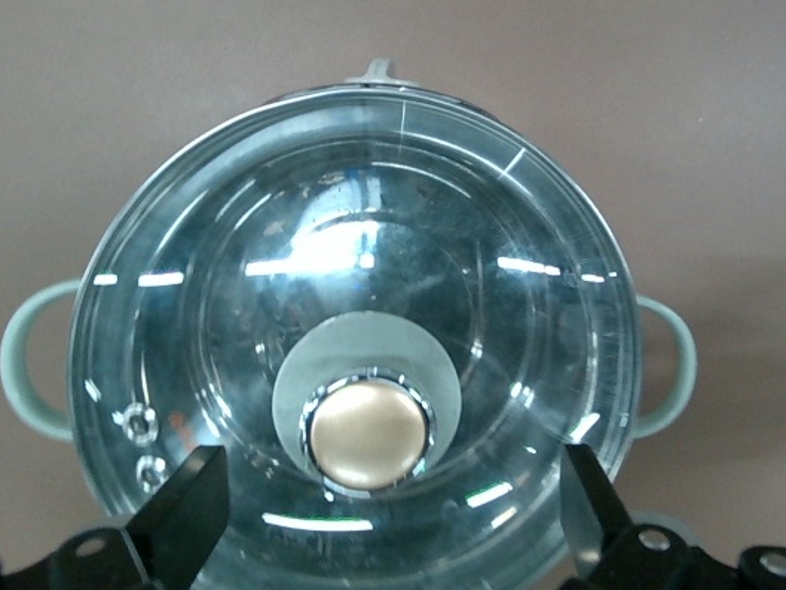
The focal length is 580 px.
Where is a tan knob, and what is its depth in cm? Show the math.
Pixel: (369, 425)
Edges: (315, 462), (421, 408)
Size in the image = sqrt((421 - 315)^2 + (462 - 408)^2) = 119 px
Physical size: about 4.0 cm
Distance = focal length * physical size / size in the image = 580 * 4.0 / 119 = 19.5 cm
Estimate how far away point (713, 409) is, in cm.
41.4
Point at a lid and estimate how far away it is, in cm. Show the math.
Pixel: (358, 292)
Edges: (72, 333), (637, 337)
Size in the image = sqrt((637 - 72)^2 + (337 - 333)^2) = 565 px
Physical size: about 23.8 cm
Distance = focal length * physical size / size in the image = 580 * 23.8 / 565 = 24.4 cm
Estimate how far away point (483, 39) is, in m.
0.37
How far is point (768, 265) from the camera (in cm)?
41.0
